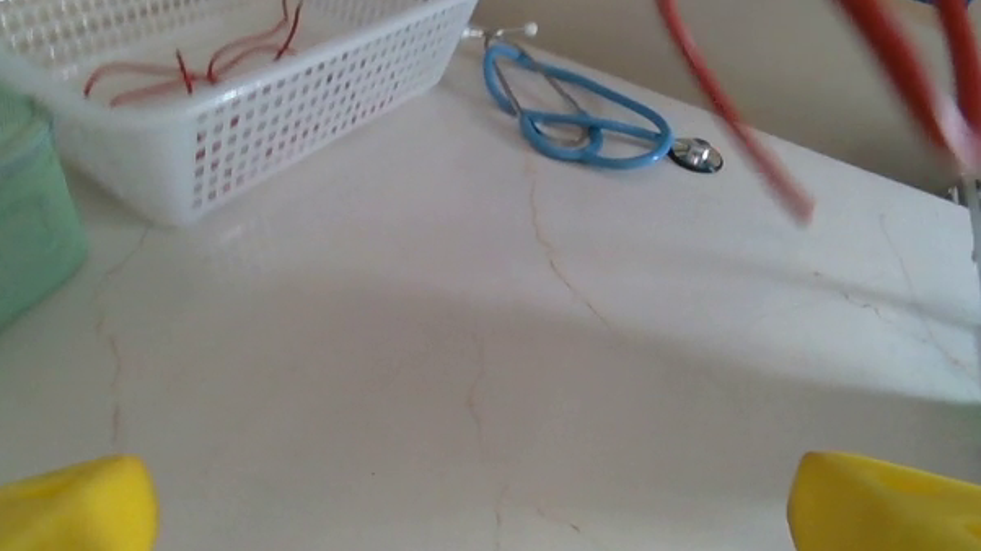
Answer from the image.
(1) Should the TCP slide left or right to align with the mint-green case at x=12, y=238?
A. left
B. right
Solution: A. left
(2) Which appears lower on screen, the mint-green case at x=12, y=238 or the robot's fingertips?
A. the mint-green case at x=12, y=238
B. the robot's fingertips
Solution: B. the robot's fingertips
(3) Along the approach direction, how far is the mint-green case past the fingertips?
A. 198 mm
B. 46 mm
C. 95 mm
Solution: A. 198 mm
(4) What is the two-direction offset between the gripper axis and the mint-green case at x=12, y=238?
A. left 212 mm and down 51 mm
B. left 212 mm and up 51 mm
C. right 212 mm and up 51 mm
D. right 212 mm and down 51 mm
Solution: A. left 212 mm and down 51 mm
